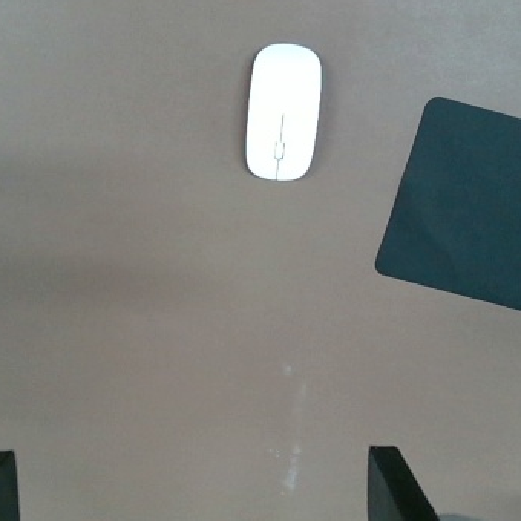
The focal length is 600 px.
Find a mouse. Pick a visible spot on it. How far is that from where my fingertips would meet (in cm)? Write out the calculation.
Where the fingertips would meet: pixel (195, 459), depth: about 16.4 cm
Mouse: pixel (284, 91), depth: about 48.8 cm
Forward = object depth - fingertip depth = 48.8 - 16.4 = 32.4 cm
Right of the fingertips: about 5.2 cm
Down from the fingertips: about -18.0 cm
Straight-line distance = sqrt(forward^2 + right^2 + down^2) = sqrt(32.4^2 + 5.2^2 + (-18.0)^2) = 37.4 cm
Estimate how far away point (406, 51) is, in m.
0.491
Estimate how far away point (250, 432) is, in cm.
58.1
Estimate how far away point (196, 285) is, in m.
0.546
